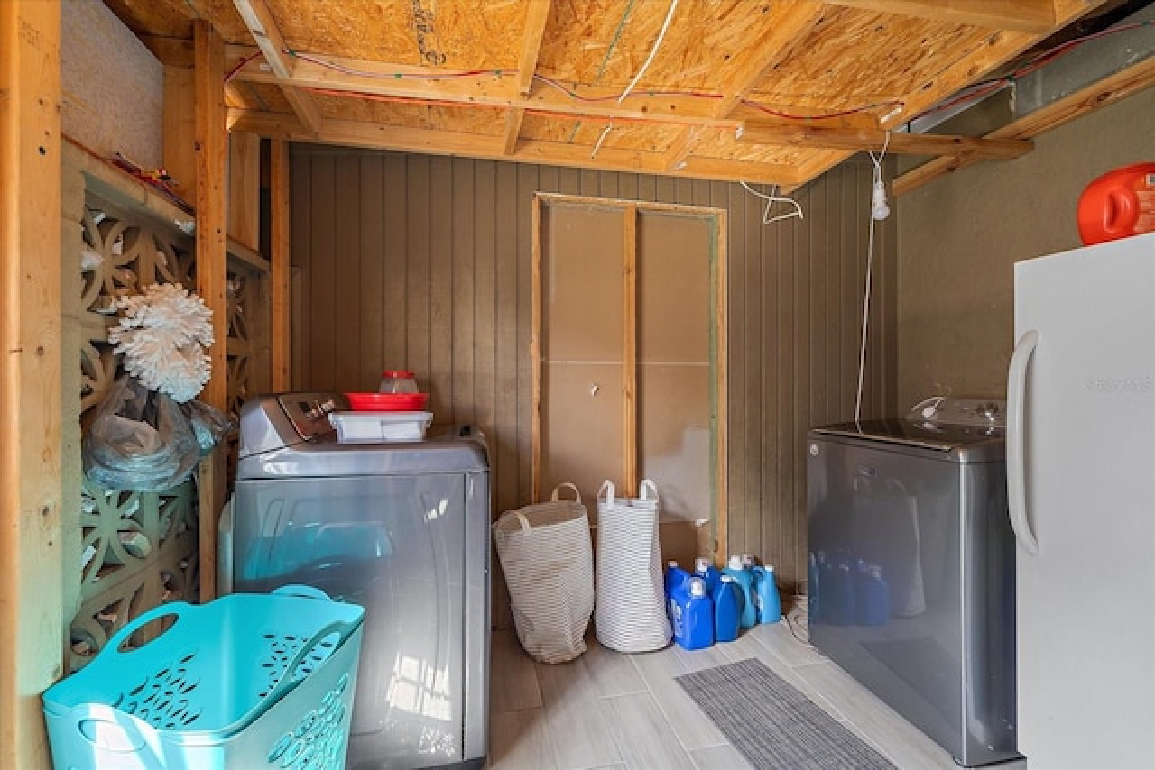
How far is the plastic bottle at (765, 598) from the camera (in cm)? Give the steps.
Endpoints: (764, 564), (771, 624)
Real size ≈ 29.2 cm
Size in the image = √((771 − 764)² + (624 − 564)²) = 60 px
Focal length ≈ 500 px
Depth = focal length × real size / size in the image = 500 × 29.2 / 60 = 243.3 cm
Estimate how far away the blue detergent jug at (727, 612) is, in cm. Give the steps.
Endpoints: (726, 575), (728, 642)
Real size ≈ 30.6 cm
Size in the image = √((728 − 726)² + (642 − 575)²) = 67 px
Depth = focal length × real size / size in the image = 500 × 30.6 / 67 = 228.4 cm
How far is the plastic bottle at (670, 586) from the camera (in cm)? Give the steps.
Endpoints: (690, 573), (669, 621)
Real size ≈ 24.6 cm
Size in the image = √((690 − 669)² + (621 − 573)²) = 52 px
Depth = focal length × real size / size in the image = 500 × 24.6 / 52 = 236.5 cm
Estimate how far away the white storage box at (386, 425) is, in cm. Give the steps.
Endpoints: (330, 423), (431, 423)
Real size ≈ 31.1 cm
Size in the image = 431 − 330 = 101 px
Depth = focal length × real size / size in the image = 500 × 31.1 / 101 = 154.0 cm
